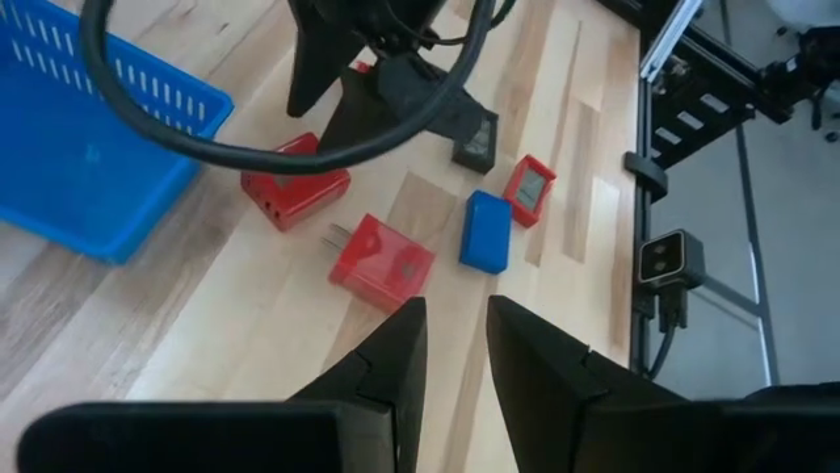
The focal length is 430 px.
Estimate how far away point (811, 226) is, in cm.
259.0
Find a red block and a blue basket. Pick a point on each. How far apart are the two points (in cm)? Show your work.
Red block: at (383, 267), depth ≈ 27.8 cm
Blue basket: at (95, 183), depth ≈ 25.1 cm
Offset across the image ≈ 17.7 cm
Depth offset = 27.8 - 25.1 = 2.7 cm
Straight-line distance = sqrt(offset across the image^2 + depth offset^2) = sqrt(17.7^2 + 2.7^2) = 17.9 cm
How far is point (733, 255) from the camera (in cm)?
214.5
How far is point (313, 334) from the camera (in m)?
0.27
